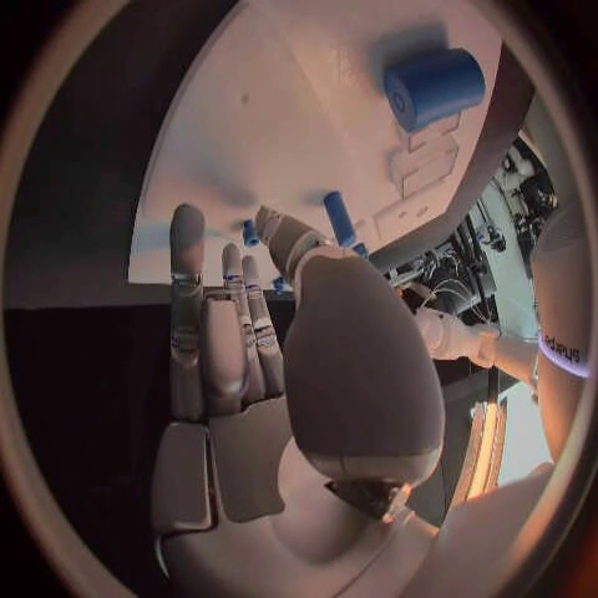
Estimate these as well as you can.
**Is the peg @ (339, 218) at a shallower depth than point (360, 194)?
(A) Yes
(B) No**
(A)

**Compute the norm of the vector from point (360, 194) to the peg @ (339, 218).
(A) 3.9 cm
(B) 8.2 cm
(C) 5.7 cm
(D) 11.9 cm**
(C)

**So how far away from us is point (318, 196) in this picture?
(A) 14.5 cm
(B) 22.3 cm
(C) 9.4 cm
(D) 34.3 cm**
(A)

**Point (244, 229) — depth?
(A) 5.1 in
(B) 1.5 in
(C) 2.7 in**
(A)

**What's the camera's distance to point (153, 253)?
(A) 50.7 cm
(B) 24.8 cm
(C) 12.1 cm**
(C)

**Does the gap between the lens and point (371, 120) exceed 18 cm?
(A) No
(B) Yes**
(A)

